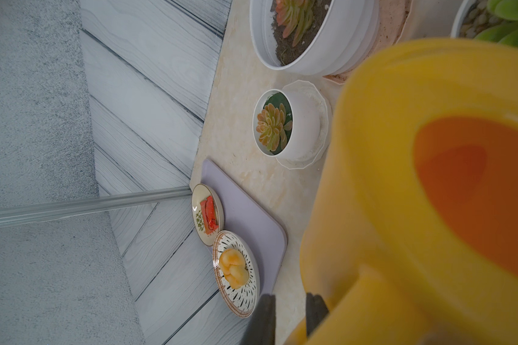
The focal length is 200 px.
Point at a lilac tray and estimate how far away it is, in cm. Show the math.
Position in the image: (248, 220)
Edges: (218, 167), (278, 272)
Apparent span = √((278 - 218)² + (272 - 167)²) = 121 px
Real span ≈ 28.6 cm
Distance = focal length × real span / apparent span = 200 × 28.6 / 121 = 47.3 cm
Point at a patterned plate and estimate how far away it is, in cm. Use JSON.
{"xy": [240, 299], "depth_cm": 53.2}
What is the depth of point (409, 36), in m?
0.227
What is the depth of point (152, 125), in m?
0.566
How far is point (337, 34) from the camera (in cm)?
18.4
